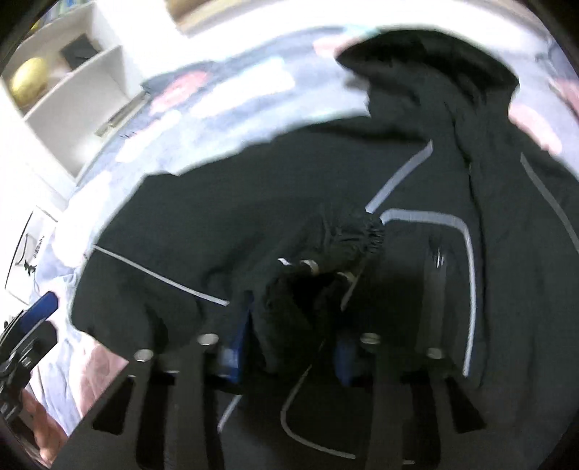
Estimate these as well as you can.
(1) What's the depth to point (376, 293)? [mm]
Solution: approx. 128 millimeters
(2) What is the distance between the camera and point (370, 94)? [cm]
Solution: approx. 21.1 centimeters
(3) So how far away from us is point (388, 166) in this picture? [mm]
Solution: approx. 173 millimeters
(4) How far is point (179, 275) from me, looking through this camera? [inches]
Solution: approx. 6.3 inches
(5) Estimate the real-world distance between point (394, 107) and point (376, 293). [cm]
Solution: approx. 19.1 centimeters
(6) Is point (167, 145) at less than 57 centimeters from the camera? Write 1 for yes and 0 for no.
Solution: 1
